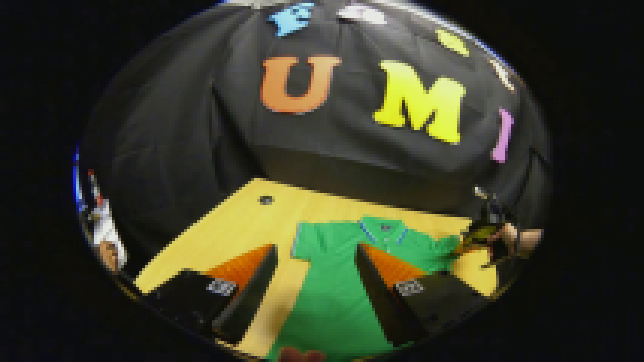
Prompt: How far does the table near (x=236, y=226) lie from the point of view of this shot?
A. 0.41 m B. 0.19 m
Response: A

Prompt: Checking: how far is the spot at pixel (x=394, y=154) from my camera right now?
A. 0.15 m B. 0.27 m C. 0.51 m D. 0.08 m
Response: C

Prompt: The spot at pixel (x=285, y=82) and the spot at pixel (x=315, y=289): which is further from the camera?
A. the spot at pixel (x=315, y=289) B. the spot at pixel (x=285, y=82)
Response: B

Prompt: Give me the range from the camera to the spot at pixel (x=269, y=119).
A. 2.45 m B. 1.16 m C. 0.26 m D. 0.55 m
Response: D

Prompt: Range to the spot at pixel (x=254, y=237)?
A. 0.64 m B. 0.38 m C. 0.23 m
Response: B

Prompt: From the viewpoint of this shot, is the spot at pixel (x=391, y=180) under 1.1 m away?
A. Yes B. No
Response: A

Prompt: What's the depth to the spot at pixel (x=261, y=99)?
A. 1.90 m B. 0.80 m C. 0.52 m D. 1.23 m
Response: C

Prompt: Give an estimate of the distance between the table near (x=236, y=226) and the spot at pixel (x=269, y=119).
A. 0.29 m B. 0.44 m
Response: B

